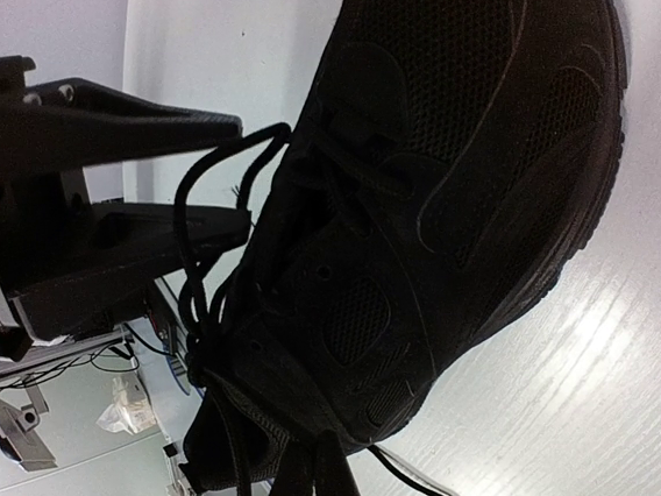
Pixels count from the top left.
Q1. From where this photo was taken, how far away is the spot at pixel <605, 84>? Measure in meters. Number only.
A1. 0.08

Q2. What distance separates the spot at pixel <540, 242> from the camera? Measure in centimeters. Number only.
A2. 10

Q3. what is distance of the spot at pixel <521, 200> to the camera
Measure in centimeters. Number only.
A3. 9

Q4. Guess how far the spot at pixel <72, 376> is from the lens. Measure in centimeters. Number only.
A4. 125

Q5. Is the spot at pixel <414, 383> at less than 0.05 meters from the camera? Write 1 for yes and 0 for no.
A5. 0

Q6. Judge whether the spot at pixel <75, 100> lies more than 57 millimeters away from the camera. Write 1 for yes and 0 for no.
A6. 1

